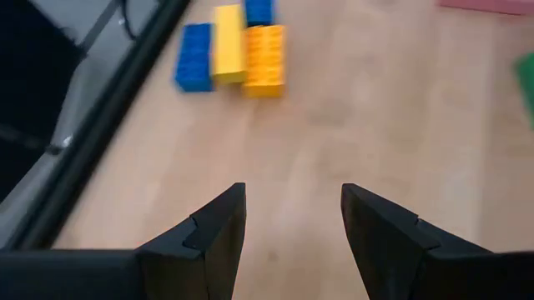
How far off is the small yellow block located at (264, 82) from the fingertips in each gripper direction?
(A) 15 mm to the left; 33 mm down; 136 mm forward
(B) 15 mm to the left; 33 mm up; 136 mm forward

(B)

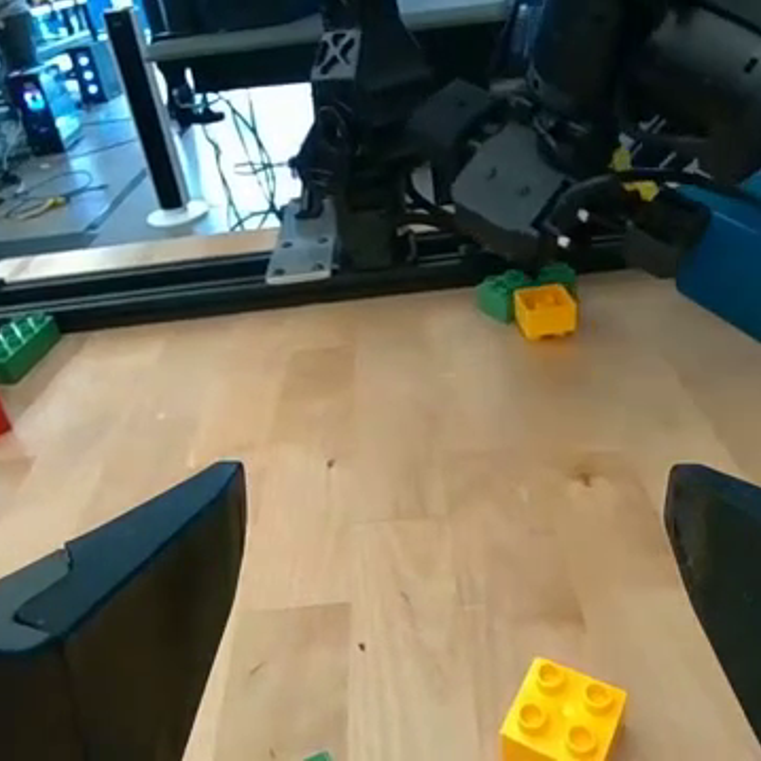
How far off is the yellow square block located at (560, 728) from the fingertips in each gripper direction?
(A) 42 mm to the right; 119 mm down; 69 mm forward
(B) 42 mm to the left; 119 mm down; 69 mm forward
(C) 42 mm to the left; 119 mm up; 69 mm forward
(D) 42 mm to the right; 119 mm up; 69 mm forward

(A)

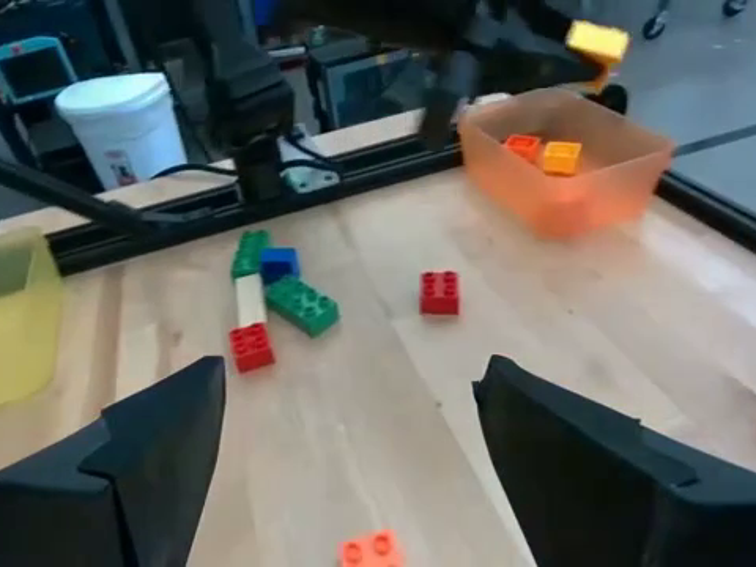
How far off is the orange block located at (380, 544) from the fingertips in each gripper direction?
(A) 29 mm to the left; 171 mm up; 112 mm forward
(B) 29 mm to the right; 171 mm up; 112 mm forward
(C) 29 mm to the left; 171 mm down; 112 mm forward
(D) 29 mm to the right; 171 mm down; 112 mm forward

(D)

